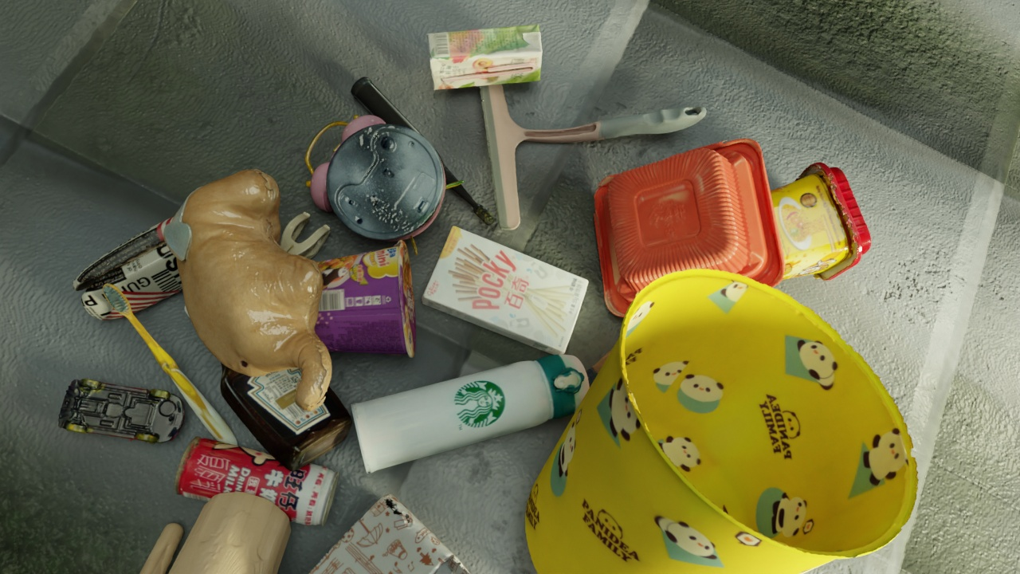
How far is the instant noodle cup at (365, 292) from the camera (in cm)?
70.0
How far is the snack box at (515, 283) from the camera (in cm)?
76.2
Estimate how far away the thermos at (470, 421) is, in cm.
70.0
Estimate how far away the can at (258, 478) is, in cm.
66.2
